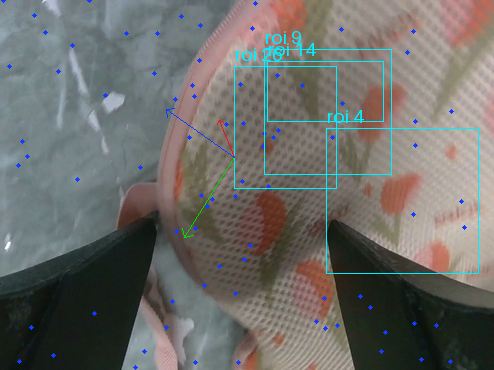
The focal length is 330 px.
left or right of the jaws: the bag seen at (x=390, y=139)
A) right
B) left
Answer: A) right
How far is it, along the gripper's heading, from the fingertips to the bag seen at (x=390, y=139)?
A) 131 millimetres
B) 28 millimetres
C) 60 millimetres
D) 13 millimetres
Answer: D) 13 millimetres
